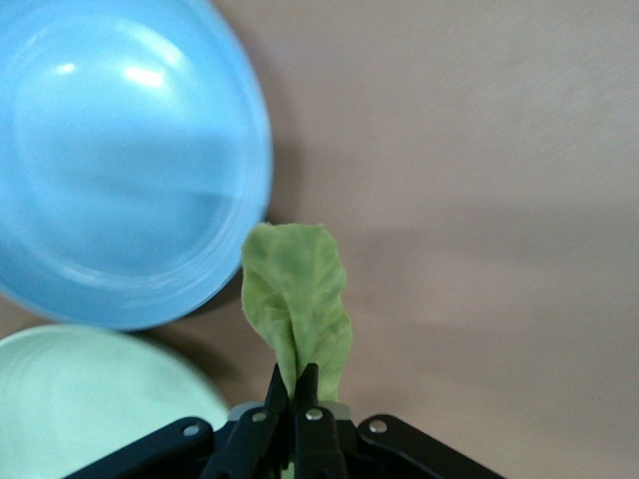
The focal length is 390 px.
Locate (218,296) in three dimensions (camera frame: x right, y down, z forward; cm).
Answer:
(-6.5, 3.5, 24.3)

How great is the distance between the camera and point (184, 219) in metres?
0.23

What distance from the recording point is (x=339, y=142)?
0.21 m

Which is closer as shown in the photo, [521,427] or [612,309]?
[612,309]

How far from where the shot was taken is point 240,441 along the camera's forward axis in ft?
0.33

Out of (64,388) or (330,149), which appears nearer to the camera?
(330,149)

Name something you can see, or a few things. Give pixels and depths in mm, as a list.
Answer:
- lettuce (298, 300): 141 mm

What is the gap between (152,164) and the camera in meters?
0.22

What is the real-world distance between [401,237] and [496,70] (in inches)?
3.87

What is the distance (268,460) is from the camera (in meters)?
0.10

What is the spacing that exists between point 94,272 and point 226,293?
0.272ft

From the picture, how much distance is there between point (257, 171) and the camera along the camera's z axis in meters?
0.20

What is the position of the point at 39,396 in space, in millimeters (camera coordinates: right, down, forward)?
(-203, 112, 275)

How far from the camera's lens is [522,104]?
197mm

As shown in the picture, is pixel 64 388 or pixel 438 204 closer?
pixel 438 204

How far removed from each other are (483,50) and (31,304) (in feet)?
0.94

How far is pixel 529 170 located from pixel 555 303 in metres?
0.08

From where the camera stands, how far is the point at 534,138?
20.1 centimetres
